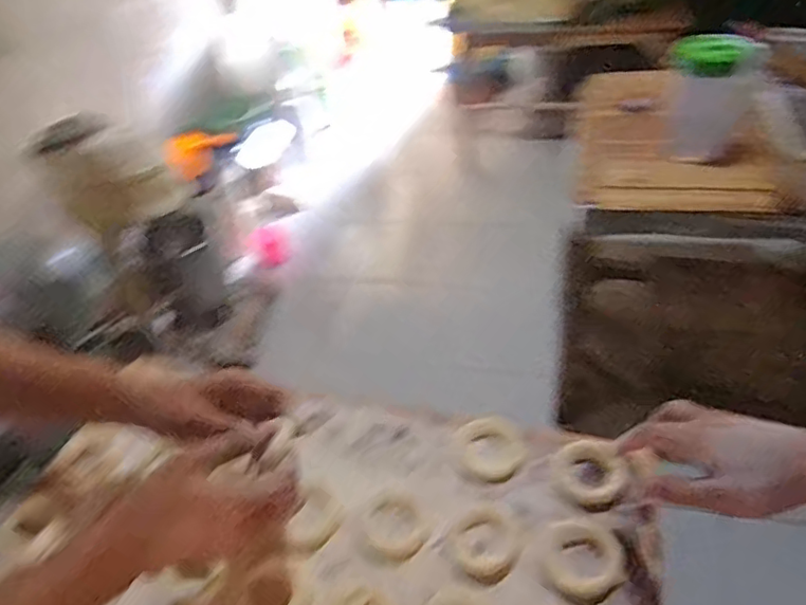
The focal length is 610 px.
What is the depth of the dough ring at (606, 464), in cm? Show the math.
Opposite edges: (551, 472), (629, 473)
Actual size ≈ 7.3 cm
Size in pixels = √((629 - 551)² + (473 - 472)²) = 78 px
Distance from the camera = focal length · actual size / size in pixels = 610 · 7.3 / 78 = 57.1 cm
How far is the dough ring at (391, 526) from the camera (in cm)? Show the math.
Opposite edges: (395, 490), (395, 561)
Actual size ≈ 6.5 cm
Size in pixels = 561 - 490 = 71 px
Distance from the camera = focal length · actual size / size in pixels = 610 · 6.5 / 71 = 55.8 cm
